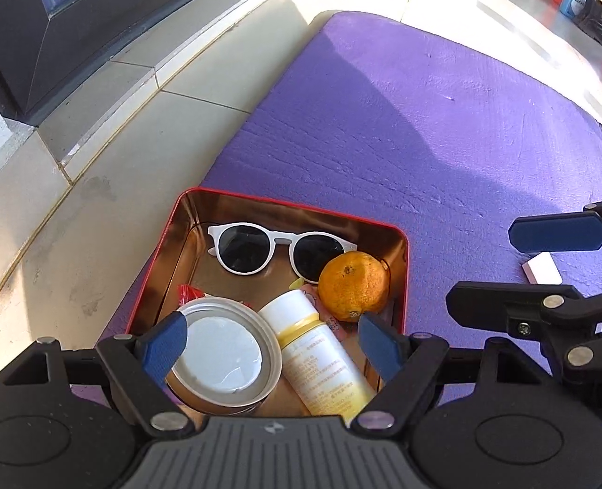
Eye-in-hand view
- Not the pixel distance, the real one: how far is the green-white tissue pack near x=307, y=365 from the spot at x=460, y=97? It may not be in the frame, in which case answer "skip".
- skip
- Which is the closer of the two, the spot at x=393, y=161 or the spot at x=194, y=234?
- the spot at x=194, y=234
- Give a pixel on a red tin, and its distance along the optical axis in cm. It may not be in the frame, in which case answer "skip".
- x=403, y=277, 24.9 cm
